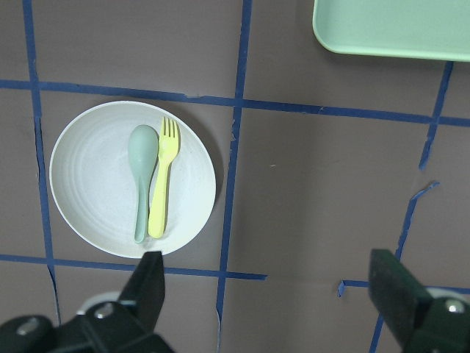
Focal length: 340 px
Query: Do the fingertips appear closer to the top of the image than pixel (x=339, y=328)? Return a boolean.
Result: True.
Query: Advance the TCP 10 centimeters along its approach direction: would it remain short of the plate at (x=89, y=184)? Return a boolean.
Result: true
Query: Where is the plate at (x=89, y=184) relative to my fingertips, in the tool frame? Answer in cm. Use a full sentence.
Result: In the gripper's frame, the offset from the fingertips to the plate at (x=89, y=184) is 21.0 centimeters left, 3.1 centimeters down and 27.1 centimeters forward.
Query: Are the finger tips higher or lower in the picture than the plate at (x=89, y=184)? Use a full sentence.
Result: In the picture, the finger tips appear lower than the plate at (x=89, y=184).
